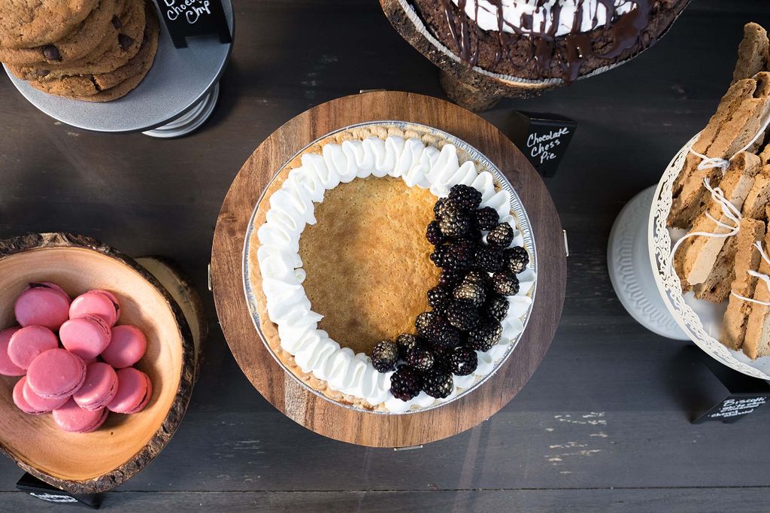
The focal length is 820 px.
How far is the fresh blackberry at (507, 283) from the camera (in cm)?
68.8
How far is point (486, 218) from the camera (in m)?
0.694
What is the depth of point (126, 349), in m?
0.730
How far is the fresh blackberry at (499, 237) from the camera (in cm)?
68.7
